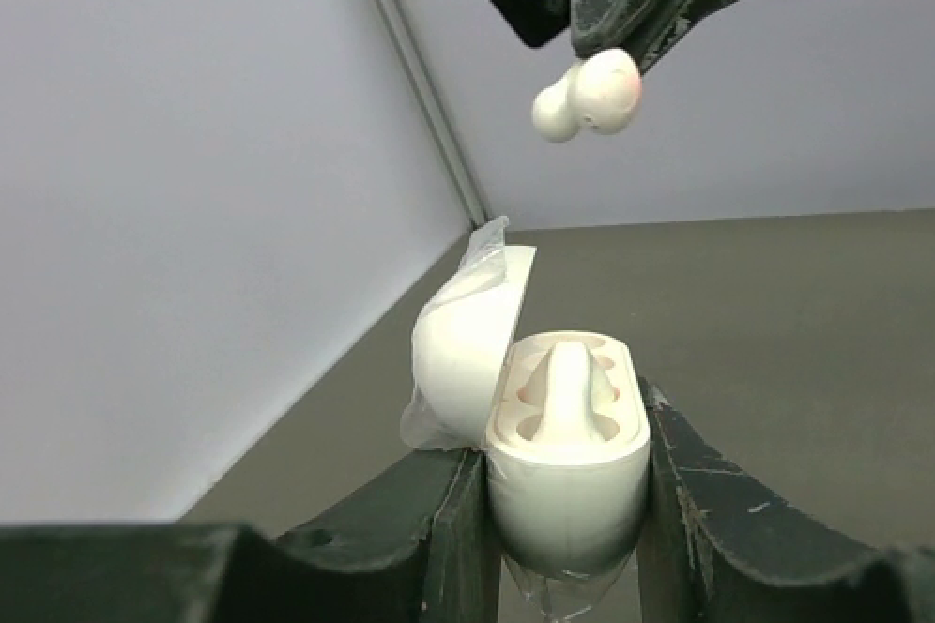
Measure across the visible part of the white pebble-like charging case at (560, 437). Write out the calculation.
Actual span: about 4.4 cm
Opposite edges: (481, 291), (624, 556)
Span in pixels = sqrt((624 - 481)^2 + (556 - 291)^2) = 301 px
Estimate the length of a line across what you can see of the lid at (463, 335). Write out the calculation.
Actual span: about 1.4 cm
Opposite edges: (418, 322), (508, 348)
Span in pixels = sqrt((508 - 418)^2 + (348 - 322)^2) = 94 px
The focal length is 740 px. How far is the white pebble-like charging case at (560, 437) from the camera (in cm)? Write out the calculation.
Distance = focal length * actual span / span in pixels = 740 * 4.4 / 301 = 10.8 cm
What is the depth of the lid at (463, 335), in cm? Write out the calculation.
Distance = focal length * actual span / span in pixels = 740 * 1.4 / 94 = 11.0 cm
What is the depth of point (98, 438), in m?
0.619
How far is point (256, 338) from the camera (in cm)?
74.8
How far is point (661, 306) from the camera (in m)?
0.685
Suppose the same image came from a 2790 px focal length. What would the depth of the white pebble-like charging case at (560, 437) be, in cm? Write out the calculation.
Distance = focal length * actual span / span in pixels = 2790 * 4.4 / 301 = 40.8 cm
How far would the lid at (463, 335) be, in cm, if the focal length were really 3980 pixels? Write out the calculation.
Distance = focal length * actual span / span in pixels = 3980 * 1.4 / 94 = 59.3 cm
